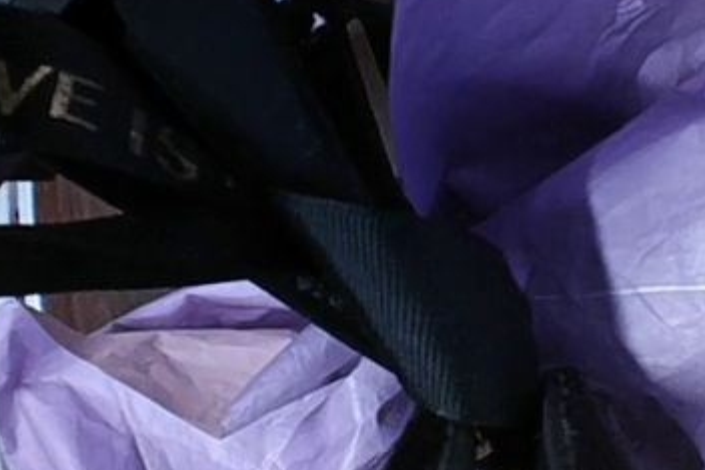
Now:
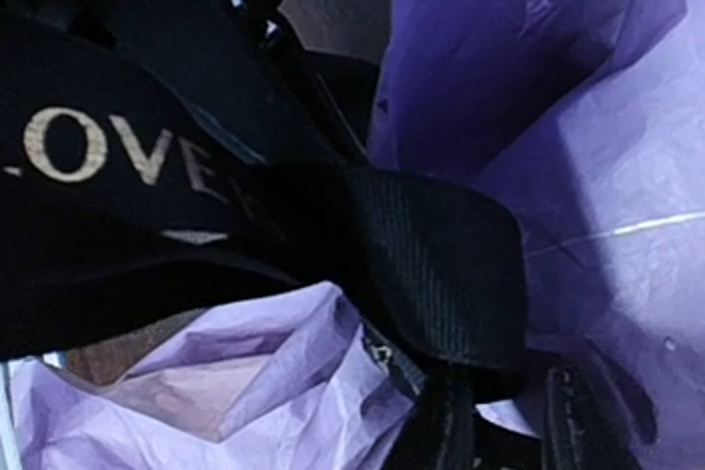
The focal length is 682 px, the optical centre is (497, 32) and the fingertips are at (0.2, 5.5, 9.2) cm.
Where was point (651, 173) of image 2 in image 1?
out of view
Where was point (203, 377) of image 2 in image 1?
[202, 349]
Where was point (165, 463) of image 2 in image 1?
[145, 422]
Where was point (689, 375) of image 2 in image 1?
out of view
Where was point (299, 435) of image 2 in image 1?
[299, 423]
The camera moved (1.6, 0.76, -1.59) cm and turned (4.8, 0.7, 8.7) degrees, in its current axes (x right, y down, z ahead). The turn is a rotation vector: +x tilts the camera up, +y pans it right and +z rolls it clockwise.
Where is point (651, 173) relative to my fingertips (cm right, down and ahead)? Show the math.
Same point in image 1: out of view, so can't triangulate
Estimated depth ≈ 10.3 cm
Right of the camera = (x - centre x) · depth / focal length = (651 - 497) · 10.3 / 682 = 2.3 cm
Down from the camera = (y - centre y) · depth / focal length = (173 - 32) · 10.3 / 682 = 2.1 cm
From the fingertips = (right, down, depth) - fingertips = (2.3, 2.1, 10.3) - (0.2, 5.5, 9.2) = (2.1, -3.4, 1.1) cm
Between the fingers? no
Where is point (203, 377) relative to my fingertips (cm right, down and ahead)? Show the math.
Same point in image 1: (202, 349)
Lens distortion: significant, but it mostly cancels in the depth
With the camera's turn undone = (202, 349) rotated by (-4.8, -0.7, -8.7) degrees = (237, 468)
Parallax in y = 468 - 377 = 91 px
Pixels from centre = 468 - 32 = 436 px
Depth = (focal length · move down - pixels from centre · move ahead) / parallax = (682 · 0.76 - 436 · (-1.59)) / 91 = (518.32 - (-693.24)) / 91 = 1211.56 / 91 = 13.3 cm
Right of the camera ≈ -6.8 cm
Down from the camera ≈ 8.0 cm
From the fingertips = (right, down, depth) - fingertips = (-6.8, 8.0, 13.3) - (0.2, 5.5, 9.2) = (-7.0, 2.5, 4.1) cm
Between the fingers? no
